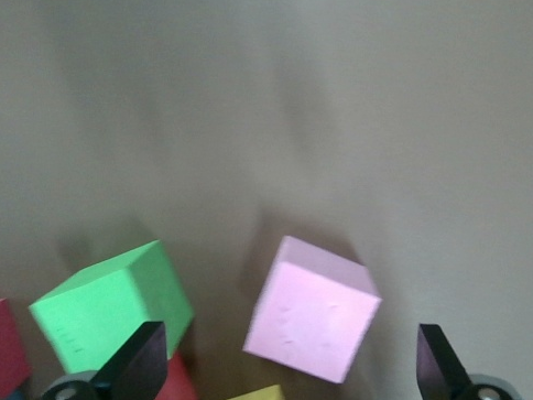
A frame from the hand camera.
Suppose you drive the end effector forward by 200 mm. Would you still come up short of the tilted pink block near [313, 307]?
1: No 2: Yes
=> 1
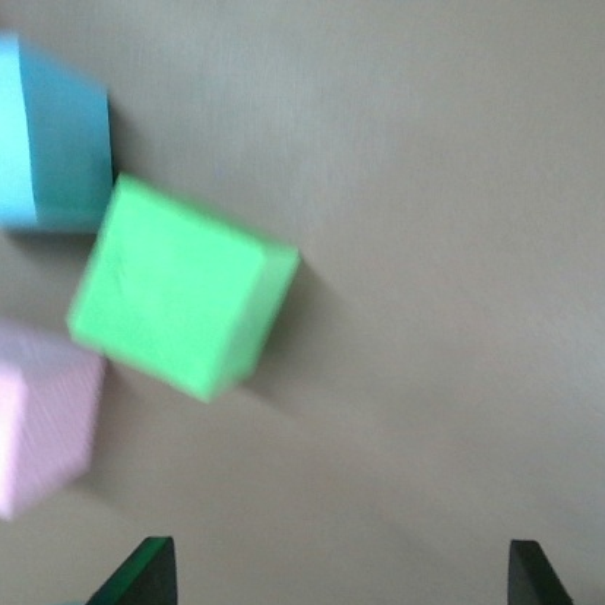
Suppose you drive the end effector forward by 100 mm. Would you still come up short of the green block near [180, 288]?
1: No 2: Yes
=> 1
